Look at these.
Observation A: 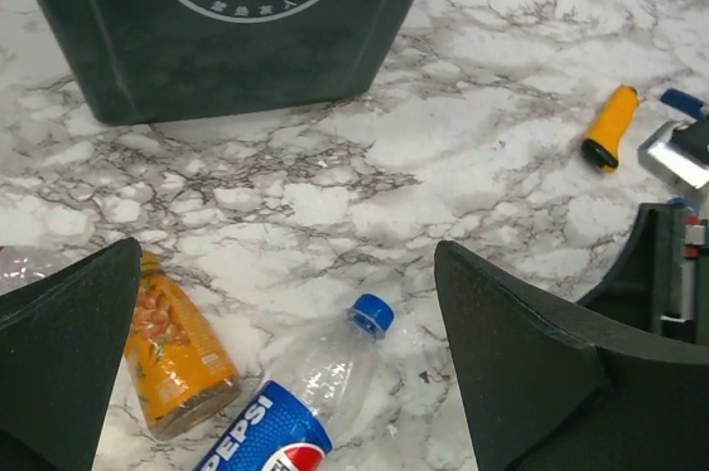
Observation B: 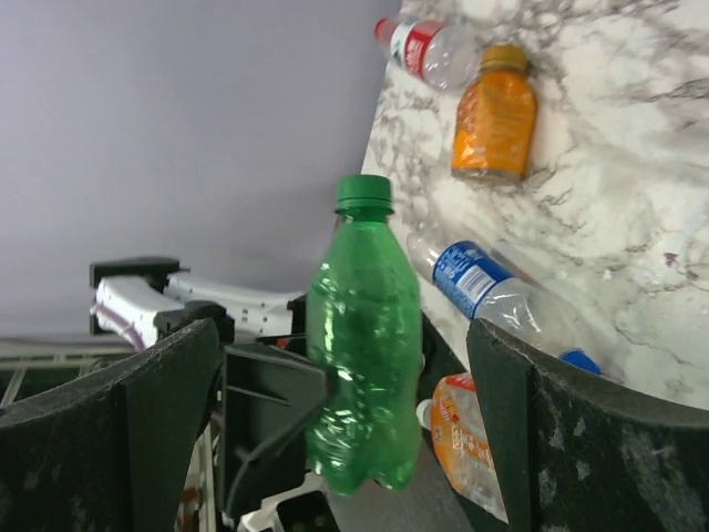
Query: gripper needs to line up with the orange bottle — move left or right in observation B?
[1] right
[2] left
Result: 1
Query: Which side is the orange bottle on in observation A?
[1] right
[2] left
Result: 2
